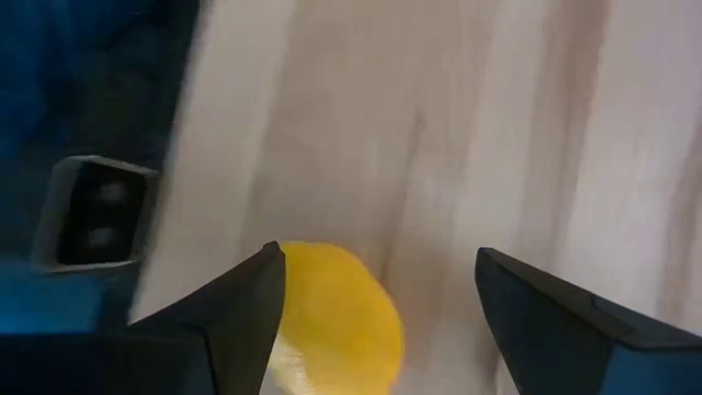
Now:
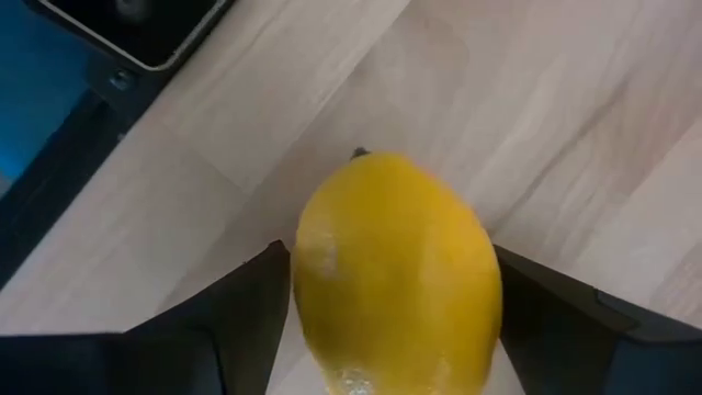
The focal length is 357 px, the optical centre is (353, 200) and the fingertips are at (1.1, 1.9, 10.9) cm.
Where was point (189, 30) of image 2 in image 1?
[134, 228]
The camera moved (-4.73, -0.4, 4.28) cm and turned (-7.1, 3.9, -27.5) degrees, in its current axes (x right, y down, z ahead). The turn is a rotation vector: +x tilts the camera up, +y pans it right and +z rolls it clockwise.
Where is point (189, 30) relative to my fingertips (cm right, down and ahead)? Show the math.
In image 1: (134, 228)
Lens distortion: small
Corrected for the turn = (134, 228) rotated by (7.1, -3.9, 27.5) degrees = (119, 69)
Parallax in x = 119 − 189 = -70 px
Pixels from centre = 119 − 353 = -234 px
Depth = (focal length × move right − pixels from centre × move ahead) ÷ parallax = (357 × (-4.73) − (-234) × 4.28) ÷ (-70) = (-1688.61 − (-1001.52)) ÷ (-70) = -687.09 ÷ (-70) = 9.8 cm
Right of the camera = (x − centre x) × depth ÷ focal length = (189 − 353) × 9.8 ÷ 357 = -4.5 cm
Down from the camera = (y − centre y) × depth ÷ focal length = (30 − 200) × 9.8 ÷ 357 = -4.7 cm
From the fingertips = (right, down, depth) − fingertips = (-4.5, -4.7, 9.8) − (1.1, 1.9, 10.9) = (-5.6, -6.6, -1.1) cm
Between the fingers? no
